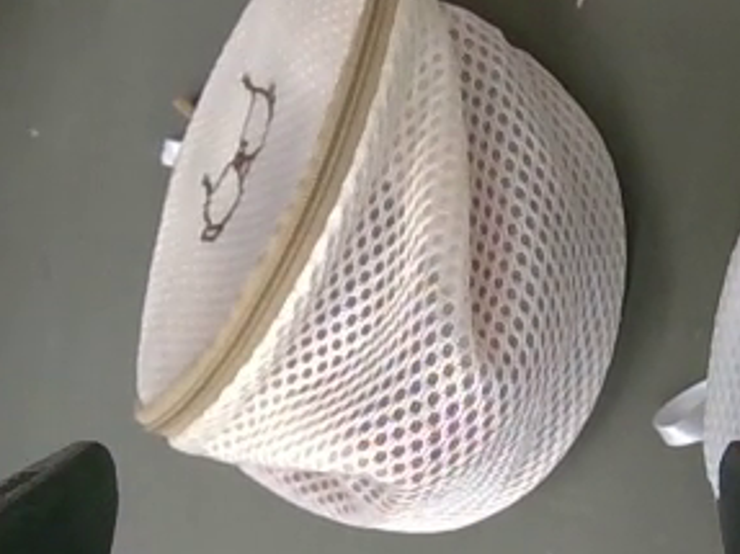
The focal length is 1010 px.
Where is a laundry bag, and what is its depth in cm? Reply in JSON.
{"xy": [385, 279], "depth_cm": 24.9}
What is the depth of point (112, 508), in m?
0.15
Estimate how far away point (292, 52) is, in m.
0.29
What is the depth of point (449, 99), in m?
0.25
